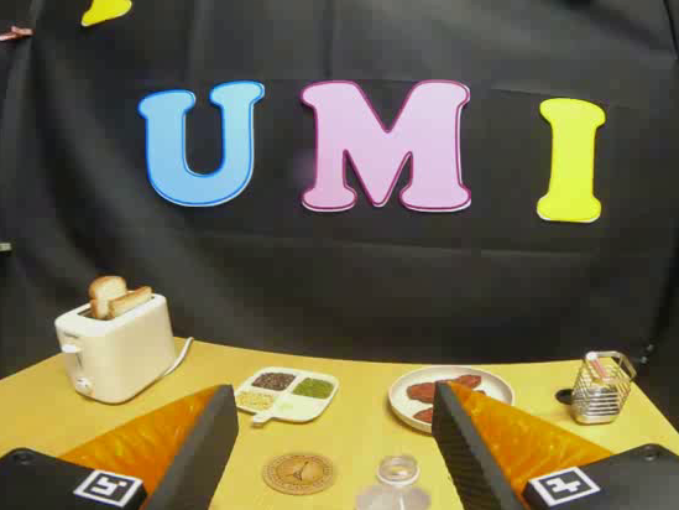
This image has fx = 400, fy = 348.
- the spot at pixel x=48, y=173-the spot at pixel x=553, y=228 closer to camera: the spot at pixel x=553, y=228
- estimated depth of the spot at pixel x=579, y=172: 74.5 centimeters
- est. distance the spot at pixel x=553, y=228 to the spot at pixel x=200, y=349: 81.5 centimeters
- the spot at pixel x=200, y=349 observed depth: 83.4 centimeters
